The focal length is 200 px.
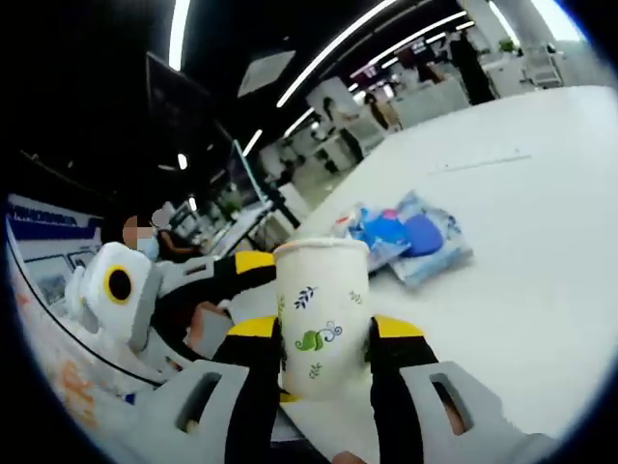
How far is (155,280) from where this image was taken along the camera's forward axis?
0.128 metres

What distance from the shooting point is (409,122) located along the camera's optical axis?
100.4 cm

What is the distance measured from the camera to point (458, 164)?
39.9 centimetres

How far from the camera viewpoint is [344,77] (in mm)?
3810

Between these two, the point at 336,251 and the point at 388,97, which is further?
the point at 388,97

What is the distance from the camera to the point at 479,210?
0.860 ft

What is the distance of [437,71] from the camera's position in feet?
6.444

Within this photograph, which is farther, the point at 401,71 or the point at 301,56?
the point at 301,56

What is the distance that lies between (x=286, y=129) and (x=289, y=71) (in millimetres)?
1541

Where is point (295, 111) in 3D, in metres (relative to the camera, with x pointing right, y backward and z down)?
(-0.580, -4.396, -2.767)

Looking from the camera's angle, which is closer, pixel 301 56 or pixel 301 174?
pixel 301 56

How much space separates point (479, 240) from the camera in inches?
8.90

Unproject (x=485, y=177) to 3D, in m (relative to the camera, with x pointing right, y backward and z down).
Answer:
(0.328, -0.301, -0.097)

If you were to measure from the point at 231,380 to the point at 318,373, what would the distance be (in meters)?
0.046

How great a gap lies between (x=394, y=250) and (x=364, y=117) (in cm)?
258.5

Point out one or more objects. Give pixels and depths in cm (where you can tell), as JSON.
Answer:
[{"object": "paper cup", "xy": [322, 314], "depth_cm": 8.8}, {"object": "table", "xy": [541, 232]}]

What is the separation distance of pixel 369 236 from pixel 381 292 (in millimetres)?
97

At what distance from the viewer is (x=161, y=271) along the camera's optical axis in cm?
14.1
